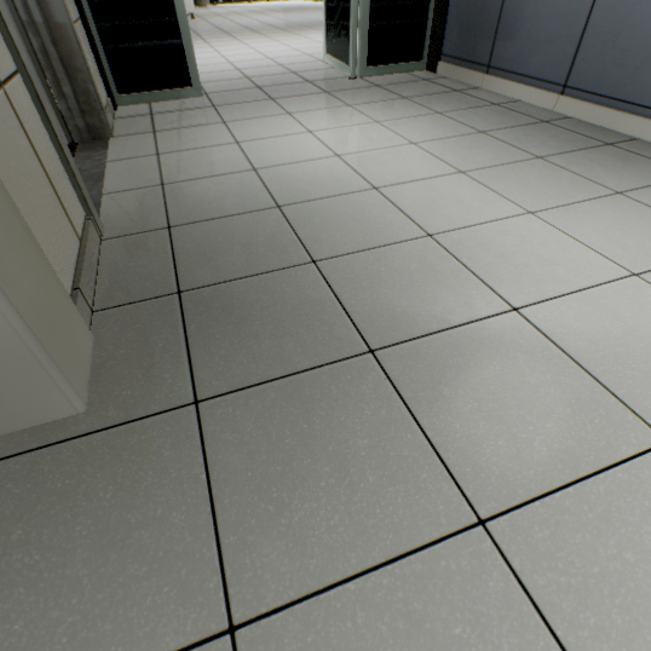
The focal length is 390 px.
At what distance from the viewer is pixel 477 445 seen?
900 mm

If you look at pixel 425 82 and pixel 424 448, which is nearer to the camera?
pixel 424 448

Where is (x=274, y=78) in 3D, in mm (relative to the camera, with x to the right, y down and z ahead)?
(-531, -2543, 3962)

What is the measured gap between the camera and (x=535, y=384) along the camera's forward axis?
3.37 feet

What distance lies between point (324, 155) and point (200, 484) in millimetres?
2006

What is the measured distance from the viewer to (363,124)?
273cm

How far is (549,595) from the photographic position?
0.69 meters

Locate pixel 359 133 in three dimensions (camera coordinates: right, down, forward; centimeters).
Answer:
(23, -127, 257)

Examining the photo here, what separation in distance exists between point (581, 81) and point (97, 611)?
140 inches

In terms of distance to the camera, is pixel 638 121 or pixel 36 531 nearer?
pixel 36 531

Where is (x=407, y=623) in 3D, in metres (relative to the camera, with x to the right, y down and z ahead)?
(0.14, 0.50, 0.66)

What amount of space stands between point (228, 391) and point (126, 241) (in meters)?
0.98

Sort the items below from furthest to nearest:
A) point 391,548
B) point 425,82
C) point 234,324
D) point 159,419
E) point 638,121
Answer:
point 425,82 > point 638,121 > point 234,324 > point 159,419 > point 391,548

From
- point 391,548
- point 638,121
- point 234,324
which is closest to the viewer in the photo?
point 391,548

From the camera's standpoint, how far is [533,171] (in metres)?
2.05

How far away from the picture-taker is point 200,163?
2243 mm

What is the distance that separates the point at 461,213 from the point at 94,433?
160 centimetres

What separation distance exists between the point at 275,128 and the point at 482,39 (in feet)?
6.67

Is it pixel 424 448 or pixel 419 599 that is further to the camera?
pixel 424 448

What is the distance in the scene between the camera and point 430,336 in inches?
45.8

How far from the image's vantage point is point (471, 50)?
11.2 feet

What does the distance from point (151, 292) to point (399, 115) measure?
7.79ft

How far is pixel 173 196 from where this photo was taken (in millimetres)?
1923
